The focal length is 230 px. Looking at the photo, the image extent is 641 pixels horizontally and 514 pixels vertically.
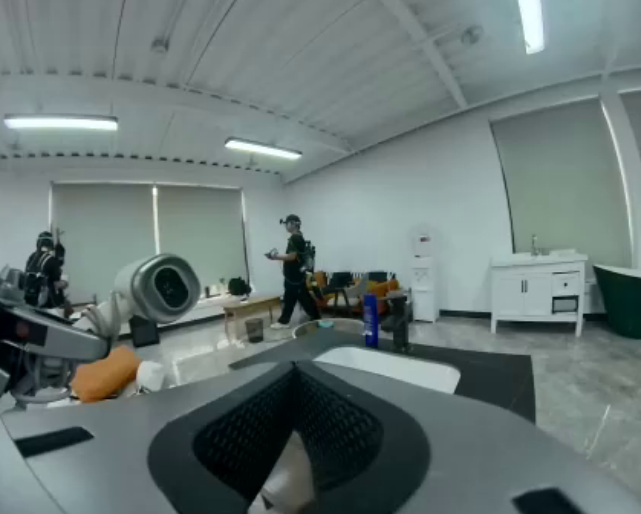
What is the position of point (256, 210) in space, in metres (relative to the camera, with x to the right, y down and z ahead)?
(-1.201, -0.873, 4.150)

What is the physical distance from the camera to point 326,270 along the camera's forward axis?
4083mm

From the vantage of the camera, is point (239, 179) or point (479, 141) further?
point (239, 179)

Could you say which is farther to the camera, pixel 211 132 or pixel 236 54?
pixel 211 132

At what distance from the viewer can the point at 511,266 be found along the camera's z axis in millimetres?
1919

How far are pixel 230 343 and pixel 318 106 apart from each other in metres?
2.965

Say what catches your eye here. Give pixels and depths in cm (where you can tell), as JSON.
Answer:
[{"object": "counter", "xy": [505, 377]}, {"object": "hair dryer", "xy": [155, 285], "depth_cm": 18.2}]

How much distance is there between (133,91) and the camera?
1.321 m

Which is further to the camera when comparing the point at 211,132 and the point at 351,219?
the point at 351,219

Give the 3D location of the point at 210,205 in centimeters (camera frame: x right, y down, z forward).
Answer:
(-188.3, -87.4, 362.7)

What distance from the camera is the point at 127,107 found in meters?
1.599

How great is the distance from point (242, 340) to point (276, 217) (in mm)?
2543

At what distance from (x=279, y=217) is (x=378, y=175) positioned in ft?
6.955

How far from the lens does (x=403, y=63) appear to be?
5.559ft

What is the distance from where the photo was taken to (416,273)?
277.4 cm

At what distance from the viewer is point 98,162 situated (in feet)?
7.588

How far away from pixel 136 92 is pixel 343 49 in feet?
5.900

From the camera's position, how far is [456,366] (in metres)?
0.532
